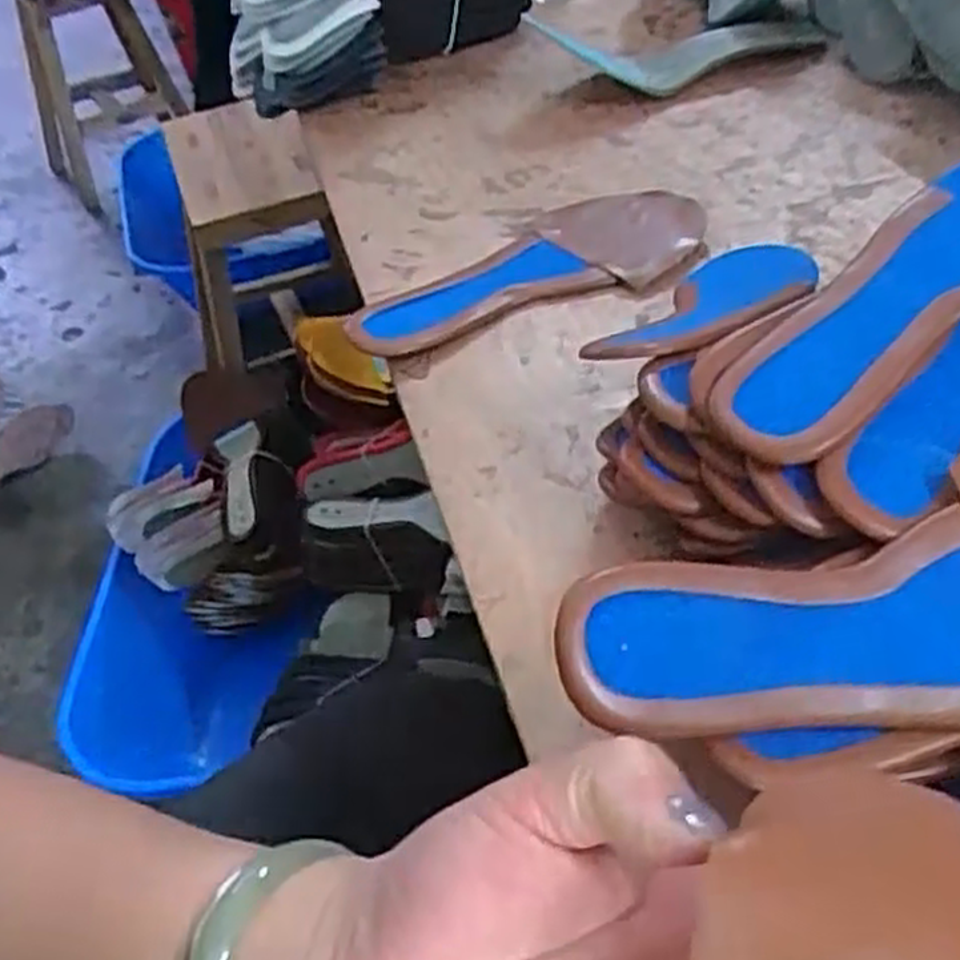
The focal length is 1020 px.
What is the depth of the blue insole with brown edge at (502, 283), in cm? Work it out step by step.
Edge pixels: (346, 323), (706, 224)
Physical size ≈ 22.5 cm
Apparent size = sqrt((706 - 346)^2 + (323 - 224)^2) = 373 px
Distance from the camera = focal length * physical size / apparent size = 1020 * 22.5 / 373 = 61.5 cm
